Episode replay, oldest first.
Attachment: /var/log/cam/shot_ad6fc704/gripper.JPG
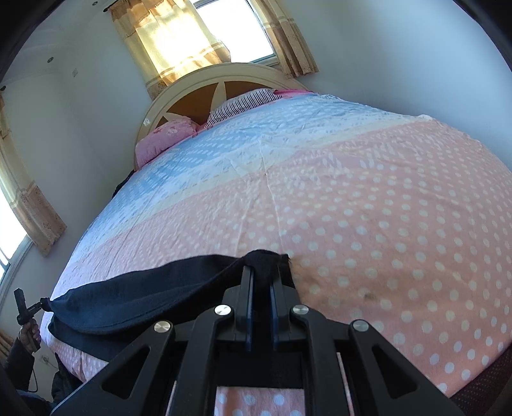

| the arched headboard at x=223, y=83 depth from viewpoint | 1443 millimetres |
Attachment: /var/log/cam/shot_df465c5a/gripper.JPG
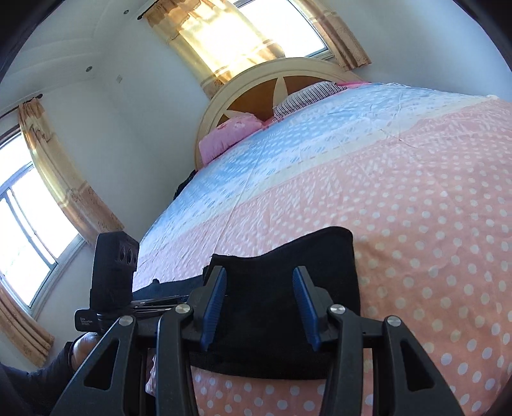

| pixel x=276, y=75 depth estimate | 1412 millimetres |
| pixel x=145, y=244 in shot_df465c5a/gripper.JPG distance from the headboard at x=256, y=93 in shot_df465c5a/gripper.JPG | 1558 millimetres |
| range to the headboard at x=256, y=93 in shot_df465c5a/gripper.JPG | 1546 millimetres |
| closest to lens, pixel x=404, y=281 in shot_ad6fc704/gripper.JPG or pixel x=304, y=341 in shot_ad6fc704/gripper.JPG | pixel x=304, y=341 in shot_ad6fc704/gripper.JPG |
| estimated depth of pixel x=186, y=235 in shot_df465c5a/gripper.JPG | 558 millimetres |
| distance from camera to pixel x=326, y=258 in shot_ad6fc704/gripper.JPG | 170 millimetres |
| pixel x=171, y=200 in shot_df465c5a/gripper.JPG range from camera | 2219 millimetres |
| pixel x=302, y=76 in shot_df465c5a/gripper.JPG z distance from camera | 1379 millimetres |
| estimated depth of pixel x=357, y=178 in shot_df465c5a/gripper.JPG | 276 millimetres |
